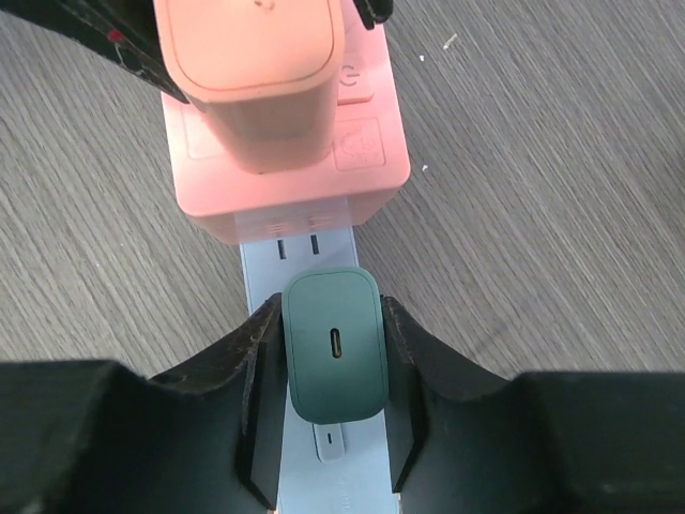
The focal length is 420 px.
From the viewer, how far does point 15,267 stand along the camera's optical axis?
173 millimetres

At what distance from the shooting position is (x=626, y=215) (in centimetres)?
20.7

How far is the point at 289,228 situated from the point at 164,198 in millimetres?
80

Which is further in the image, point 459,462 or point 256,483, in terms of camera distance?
point 256,483

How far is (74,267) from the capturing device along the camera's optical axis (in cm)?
17.6

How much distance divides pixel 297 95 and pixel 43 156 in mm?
167

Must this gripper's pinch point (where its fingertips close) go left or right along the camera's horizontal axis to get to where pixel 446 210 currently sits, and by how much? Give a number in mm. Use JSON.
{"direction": "right", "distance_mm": 51}

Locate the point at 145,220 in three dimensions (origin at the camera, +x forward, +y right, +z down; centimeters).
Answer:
(18.1, -8.6, -1.6)

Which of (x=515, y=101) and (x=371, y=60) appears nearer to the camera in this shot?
(x=371, y=60)

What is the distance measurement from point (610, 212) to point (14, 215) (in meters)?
0.27

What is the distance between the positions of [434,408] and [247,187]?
2.63 inches

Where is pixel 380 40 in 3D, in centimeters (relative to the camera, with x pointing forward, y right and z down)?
(10.2, 0.9, -5.3)

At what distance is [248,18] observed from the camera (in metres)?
0.06

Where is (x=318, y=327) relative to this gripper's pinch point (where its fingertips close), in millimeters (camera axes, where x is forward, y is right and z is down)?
(-34, -4, 1)

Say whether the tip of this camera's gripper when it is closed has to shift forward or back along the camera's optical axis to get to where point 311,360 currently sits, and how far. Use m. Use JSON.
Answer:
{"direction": "back", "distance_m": 0.036}

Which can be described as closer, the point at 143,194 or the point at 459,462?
the point at 459,462

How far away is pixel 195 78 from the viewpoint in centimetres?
6.2

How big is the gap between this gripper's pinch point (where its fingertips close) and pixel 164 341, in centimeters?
8.0

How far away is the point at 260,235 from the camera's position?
0.14m

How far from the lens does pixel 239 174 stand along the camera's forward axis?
102mm

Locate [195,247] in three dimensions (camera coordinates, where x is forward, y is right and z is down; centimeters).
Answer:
(18.2, -6.5, -0.4)

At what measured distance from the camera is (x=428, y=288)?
19.2 cm

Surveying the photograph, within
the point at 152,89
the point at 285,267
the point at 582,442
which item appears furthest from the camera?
the point at 152,89

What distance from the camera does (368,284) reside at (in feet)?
0.39

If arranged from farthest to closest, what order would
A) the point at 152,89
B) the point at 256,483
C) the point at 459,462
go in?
the point at 152,89, the point at 256,483, the point at 459,462

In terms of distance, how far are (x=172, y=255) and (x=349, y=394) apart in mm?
108

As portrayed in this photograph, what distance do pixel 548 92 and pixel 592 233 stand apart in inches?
2.92
